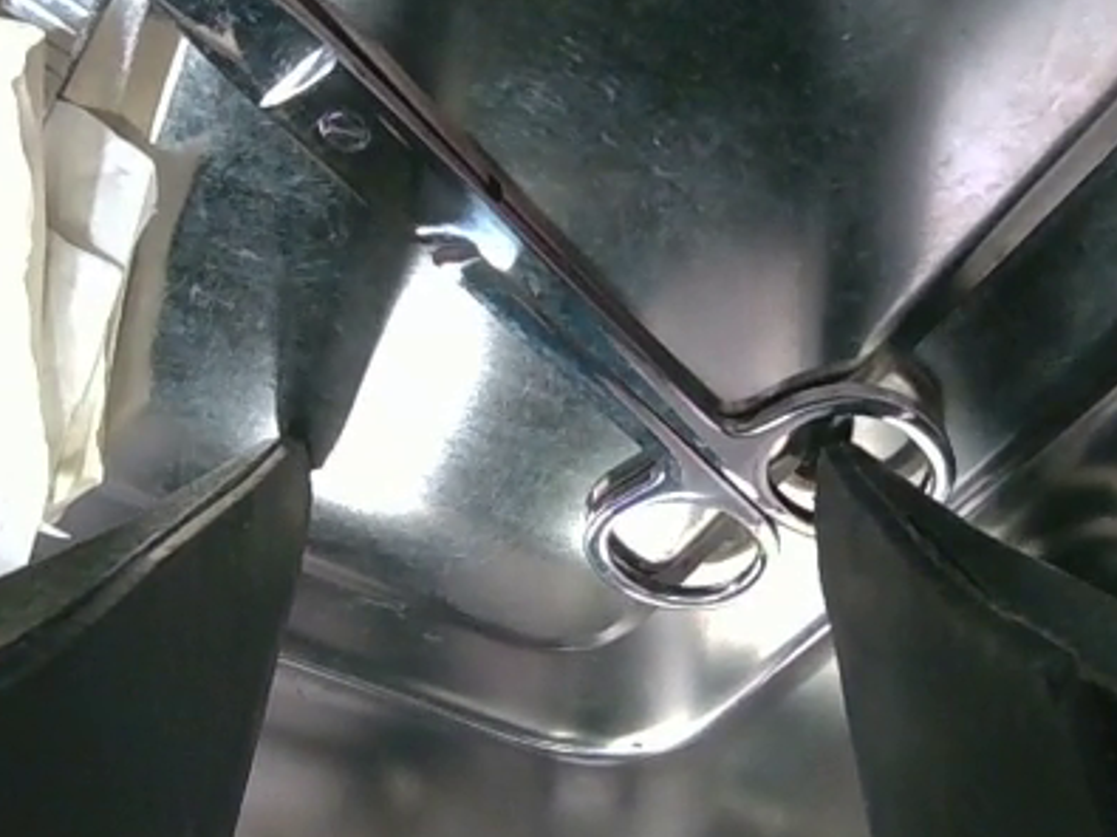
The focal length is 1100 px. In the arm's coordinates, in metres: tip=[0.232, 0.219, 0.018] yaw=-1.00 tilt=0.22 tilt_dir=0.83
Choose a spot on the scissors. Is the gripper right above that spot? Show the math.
Scissors: pixel (270, 35)
Going straight down, the gripper lands at: (559, 460)
Offset right in the picture ≈ -0.029 m
Offset up in the picture ≈ 0.061 m
Picture right, in the arm's axes = (cos(yaw), sin(yaw)) = (cos(-1.00), sin(-1.00)) = (0.540, -0.841)
Picture up, in the arm's axes = (-sin(yaw), cos(yaw)) = (0.841, 0.540)
Move = offset right × picture right + offset up × picture up = -0.029 × (0.540, -0.841) + 0.061 × (0.841, 0.540) = (0.036, 0.057) m
Goal = tip + move = (0.232, 0.219) + (0.036, 0.057) = (0.268, 0.276) m
Length of the move = √(0.036² + 0.057²) = 0.067 m
Lined up (within 0.02 m)? 0.067 ≥ 0.02, so no
